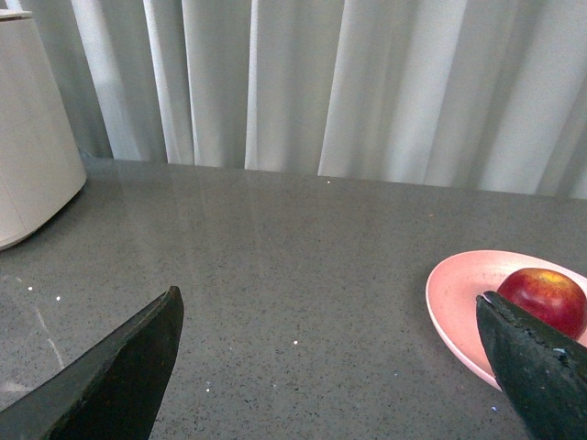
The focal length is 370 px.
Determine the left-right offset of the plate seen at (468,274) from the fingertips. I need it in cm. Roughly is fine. right by 22 cm
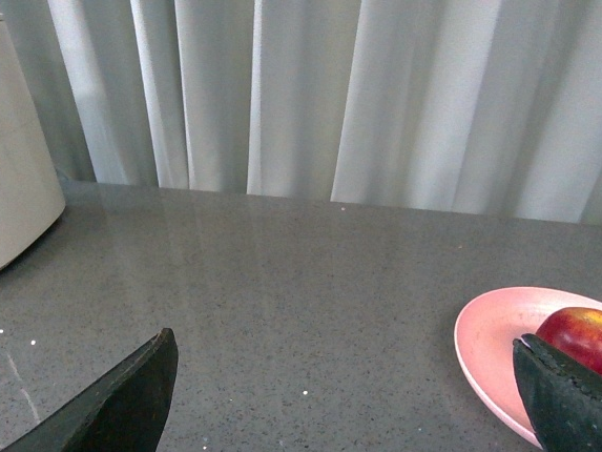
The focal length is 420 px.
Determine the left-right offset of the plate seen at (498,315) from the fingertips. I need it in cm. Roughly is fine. right by 21 cm
